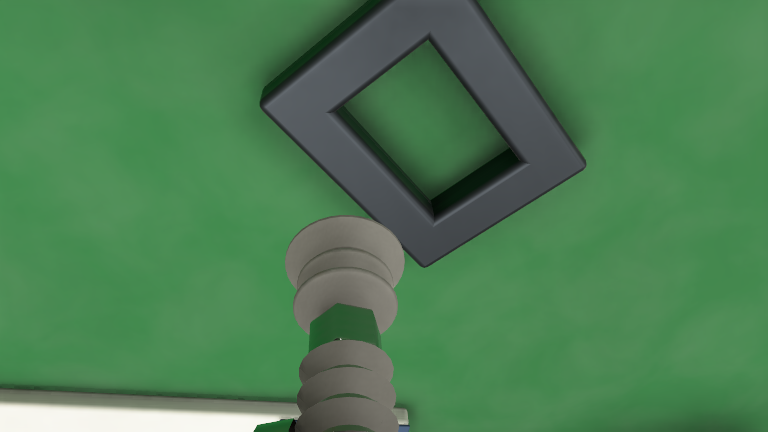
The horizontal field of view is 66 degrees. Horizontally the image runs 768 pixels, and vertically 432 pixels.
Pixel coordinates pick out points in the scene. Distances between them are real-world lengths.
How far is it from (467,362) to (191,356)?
142mm

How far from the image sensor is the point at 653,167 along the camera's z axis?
24.8 cm

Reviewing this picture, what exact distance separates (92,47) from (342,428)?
17.8 centimetres

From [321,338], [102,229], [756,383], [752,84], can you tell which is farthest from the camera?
[756,383]

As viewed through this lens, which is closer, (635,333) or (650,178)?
(650,178)

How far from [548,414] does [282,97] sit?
246 mm

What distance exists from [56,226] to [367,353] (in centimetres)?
20.2

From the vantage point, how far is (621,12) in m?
0.21

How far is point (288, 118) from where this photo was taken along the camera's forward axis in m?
0.21

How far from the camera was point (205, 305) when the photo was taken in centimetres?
27.8

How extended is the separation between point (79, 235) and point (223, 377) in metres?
0.10

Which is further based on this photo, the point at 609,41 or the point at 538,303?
the point at 538,303

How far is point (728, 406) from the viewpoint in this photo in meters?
0.35

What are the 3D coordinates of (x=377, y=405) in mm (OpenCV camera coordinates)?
(-1, 28, 88)

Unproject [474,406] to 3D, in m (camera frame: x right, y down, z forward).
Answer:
(0.051, 0.107, 0.334)

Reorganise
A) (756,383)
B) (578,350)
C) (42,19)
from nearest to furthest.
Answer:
(42,19) < (578,350) < (756,383)

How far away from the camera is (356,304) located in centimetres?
10.9

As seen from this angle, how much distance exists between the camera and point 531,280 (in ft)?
0.92

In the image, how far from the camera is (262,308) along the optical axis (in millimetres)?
281

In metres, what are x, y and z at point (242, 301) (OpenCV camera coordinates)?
(-0.066, 0.040, 0.278)

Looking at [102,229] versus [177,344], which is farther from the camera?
[177,344]

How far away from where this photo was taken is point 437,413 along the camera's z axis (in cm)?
33.6

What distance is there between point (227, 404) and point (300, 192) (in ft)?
0.45
